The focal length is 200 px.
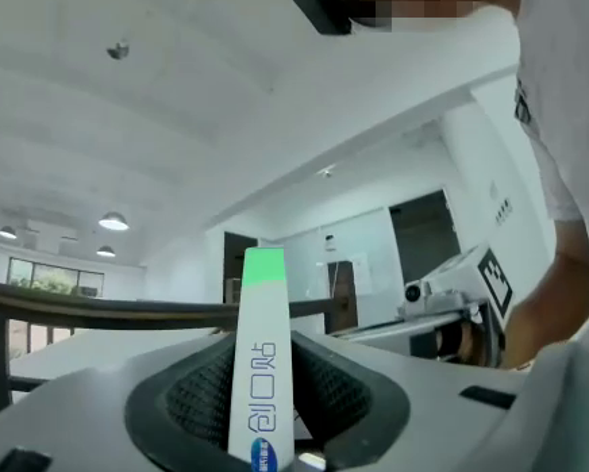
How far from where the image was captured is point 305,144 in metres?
2.187

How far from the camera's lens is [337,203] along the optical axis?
4491 millimetres

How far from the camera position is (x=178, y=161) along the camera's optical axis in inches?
158.32

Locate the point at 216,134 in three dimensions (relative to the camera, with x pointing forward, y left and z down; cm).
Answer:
(361.1, 149.8, -203.8)

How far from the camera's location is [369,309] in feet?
12.327

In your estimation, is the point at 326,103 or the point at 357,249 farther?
the point at 357,249

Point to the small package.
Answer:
[262, 359]

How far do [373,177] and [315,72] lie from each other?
2447mm

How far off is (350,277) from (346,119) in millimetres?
1539

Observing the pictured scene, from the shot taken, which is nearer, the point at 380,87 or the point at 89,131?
the point at 380,87

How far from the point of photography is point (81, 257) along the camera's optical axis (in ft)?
16.672

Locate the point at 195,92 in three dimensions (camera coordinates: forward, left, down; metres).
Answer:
(2.642, 1.531, -2.345)

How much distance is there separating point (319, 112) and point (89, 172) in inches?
211.89

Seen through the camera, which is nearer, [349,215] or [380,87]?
[380,87]

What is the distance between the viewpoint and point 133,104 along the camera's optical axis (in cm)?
245.1

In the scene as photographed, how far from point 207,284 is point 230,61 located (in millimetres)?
3961

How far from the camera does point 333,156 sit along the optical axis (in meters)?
2.104

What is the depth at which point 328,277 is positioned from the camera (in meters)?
1.832
